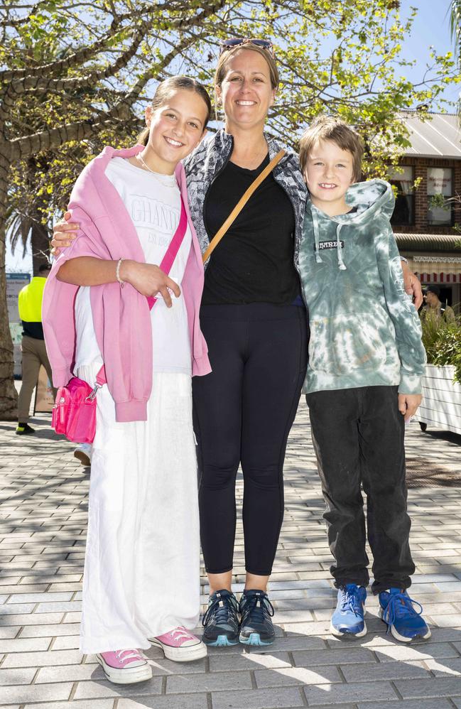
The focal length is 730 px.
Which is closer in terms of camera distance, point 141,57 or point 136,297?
point 136,297

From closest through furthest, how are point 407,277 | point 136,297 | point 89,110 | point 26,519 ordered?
1. point 136,297
2. point 407,277
3. point 26,519
4. point 89,110

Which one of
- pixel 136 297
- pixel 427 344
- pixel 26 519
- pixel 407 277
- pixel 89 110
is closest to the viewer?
pixel 136 297

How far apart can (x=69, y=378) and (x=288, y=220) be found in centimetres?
113

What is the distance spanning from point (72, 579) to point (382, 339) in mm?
2177

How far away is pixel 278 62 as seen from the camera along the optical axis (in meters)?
10.3

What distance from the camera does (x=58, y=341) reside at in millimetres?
2860

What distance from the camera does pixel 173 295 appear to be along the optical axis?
291cm

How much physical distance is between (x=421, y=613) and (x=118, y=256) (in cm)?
208

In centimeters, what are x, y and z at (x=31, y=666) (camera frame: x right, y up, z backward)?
(-78, -122, -284)

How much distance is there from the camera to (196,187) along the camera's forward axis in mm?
3084

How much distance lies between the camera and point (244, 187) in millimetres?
3105

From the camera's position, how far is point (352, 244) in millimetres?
3136

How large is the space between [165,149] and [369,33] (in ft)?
30.1

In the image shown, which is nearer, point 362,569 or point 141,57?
point 362,569

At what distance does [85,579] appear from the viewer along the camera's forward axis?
2.74 m

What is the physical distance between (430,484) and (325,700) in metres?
4.25

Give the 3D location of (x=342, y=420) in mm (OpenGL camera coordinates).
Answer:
(491, -287, -3176)

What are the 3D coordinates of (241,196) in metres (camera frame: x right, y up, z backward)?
(0.05, 0.67, -3.08)

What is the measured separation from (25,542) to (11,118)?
8.72 metres

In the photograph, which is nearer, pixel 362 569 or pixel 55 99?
pixel 362 569

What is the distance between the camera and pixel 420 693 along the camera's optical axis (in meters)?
2.54

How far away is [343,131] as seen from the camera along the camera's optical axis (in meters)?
3.19
